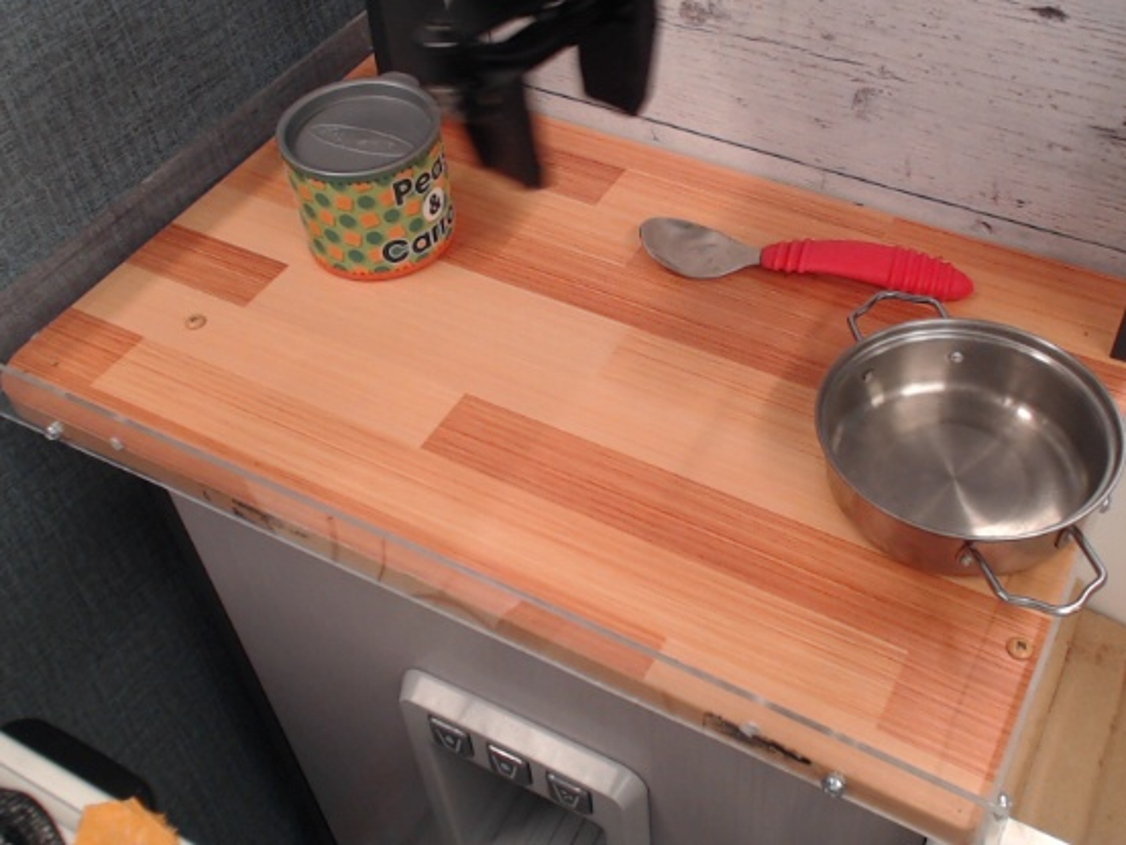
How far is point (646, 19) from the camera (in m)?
0.42
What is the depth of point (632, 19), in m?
0.42
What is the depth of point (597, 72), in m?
0.45
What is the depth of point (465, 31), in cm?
37.0
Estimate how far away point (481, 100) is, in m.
0.39
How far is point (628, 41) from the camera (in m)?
0.43
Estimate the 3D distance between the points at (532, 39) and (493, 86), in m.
0.03
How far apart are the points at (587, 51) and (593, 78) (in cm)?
1.1
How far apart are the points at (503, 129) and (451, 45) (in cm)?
3.4
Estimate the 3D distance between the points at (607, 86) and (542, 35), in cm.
5.4
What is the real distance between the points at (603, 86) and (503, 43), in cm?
6.2
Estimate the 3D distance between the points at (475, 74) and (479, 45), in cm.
1.0
